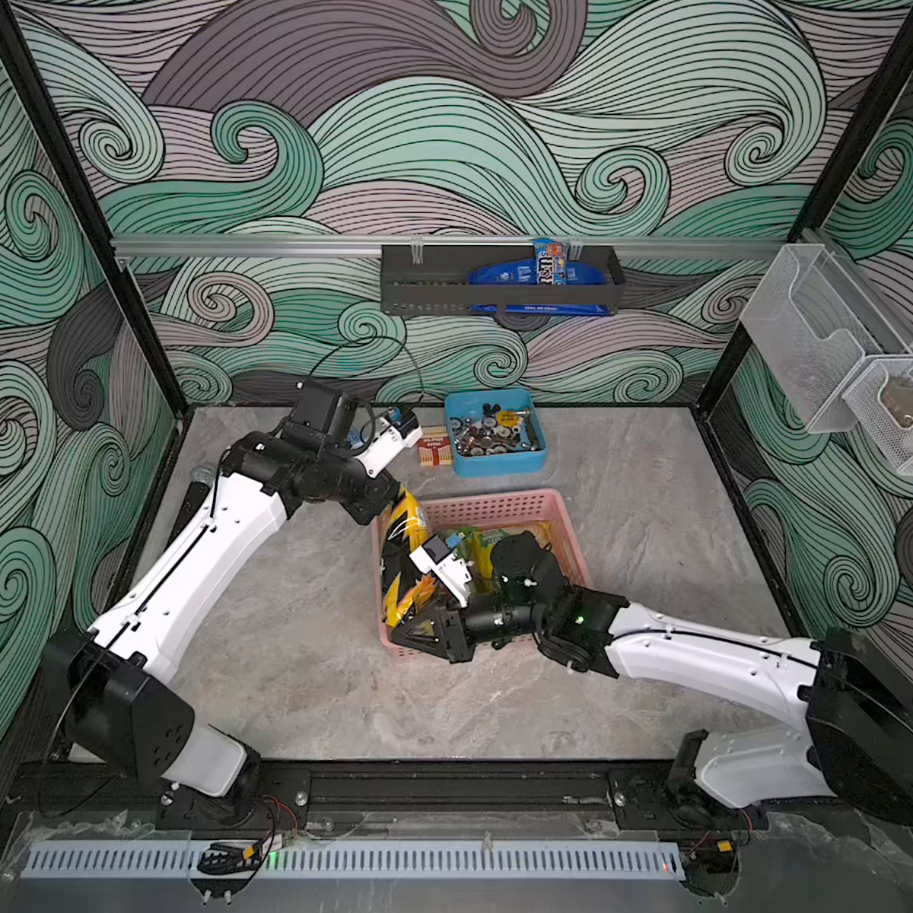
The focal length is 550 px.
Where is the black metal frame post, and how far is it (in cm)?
(138, 303), 106.2 cm
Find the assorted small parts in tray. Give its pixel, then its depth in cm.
(497, 432), 117.4 cm
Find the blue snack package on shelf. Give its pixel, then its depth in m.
(550, 265), 0.915 m
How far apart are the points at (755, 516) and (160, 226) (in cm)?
124.5
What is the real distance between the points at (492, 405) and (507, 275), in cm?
34.2
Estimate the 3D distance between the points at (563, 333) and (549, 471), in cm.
28.7
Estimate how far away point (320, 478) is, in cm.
57.3
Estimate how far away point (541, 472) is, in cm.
112.1
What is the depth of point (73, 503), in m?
0.903
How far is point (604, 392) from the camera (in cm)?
125.4
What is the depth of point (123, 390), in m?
1.057
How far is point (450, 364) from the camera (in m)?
1.204
